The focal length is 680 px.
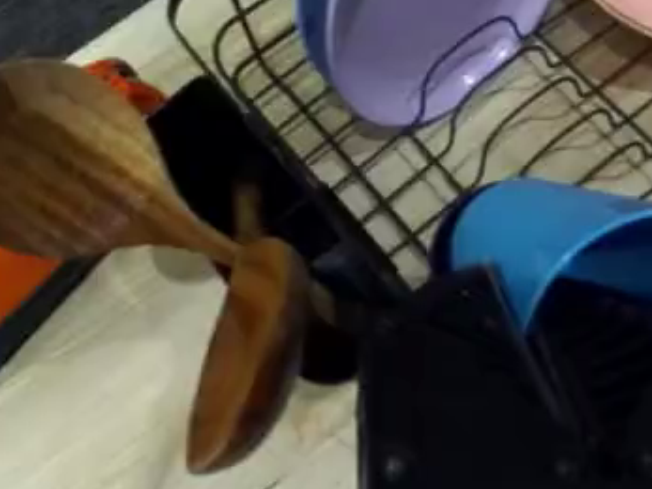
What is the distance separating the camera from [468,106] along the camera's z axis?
0.445 meters

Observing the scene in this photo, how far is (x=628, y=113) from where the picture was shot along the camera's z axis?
17.07 inches

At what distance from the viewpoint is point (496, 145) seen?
436mm

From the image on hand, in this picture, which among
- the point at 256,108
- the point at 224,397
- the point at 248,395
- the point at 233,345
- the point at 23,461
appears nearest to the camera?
the point at 248,395

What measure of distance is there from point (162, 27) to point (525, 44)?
251mm

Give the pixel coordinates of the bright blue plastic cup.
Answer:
[605,262]

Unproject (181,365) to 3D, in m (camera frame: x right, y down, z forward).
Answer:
(-0.087, 0.073, 0.414)

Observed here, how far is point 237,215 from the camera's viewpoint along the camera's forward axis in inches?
12.32

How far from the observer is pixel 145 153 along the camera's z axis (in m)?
0.263

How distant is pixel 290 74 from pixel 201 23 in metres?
0.078

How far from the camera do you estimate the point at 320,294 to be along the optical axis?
12.89 inches

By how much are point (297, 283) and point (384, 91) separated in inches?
9.30

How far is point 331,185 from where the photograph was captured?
438 millimetres

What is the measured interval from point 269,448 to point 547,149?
0.825 feet

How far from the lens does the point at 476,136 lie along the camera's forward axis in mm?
439

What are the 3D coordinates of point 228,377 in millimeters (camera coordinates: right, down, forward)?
(-30, 41, 211)

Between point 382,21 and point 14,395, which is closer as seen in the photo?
point 382,21
